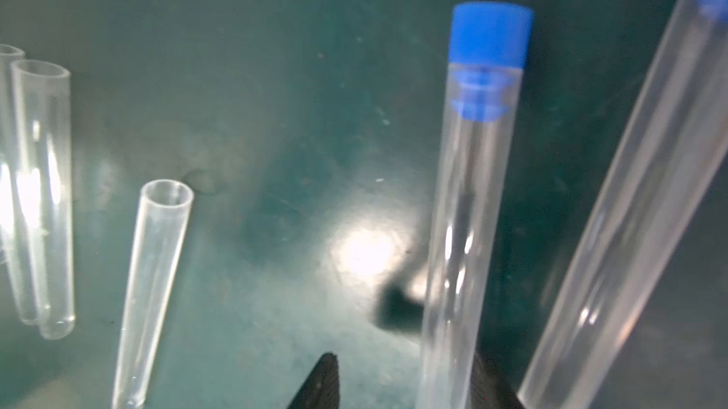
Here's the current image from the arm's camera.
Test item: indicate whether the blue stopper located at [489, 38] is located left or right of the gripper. right
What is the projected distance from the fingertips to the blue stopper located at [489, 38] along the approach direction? 1.3 centimetres
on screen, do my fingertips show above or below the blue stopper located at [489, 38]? below
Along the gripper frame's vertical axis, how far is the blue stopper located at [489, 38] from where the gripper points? 8.3 centimetres up
